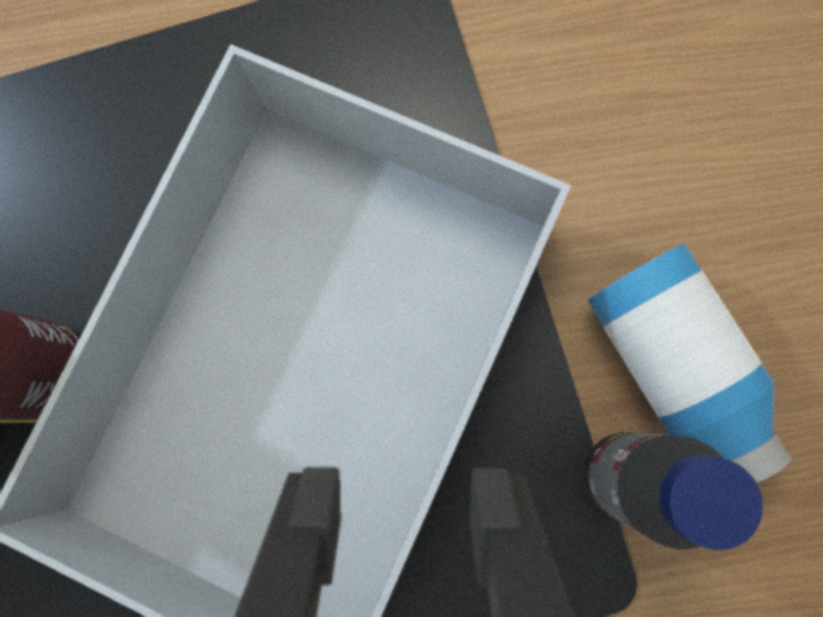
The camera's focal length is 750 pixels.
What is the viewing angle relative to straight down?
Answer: Approx. 9°.
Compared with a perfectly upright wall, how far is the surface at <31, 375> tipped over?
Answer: Approx. 0°.
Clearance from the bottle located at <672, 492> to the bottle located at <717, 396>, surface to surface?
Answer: Approx. 0.4 centimeters.
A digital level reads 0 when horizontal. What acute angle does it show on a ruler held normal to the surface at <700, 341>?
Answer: Approx. 90°.
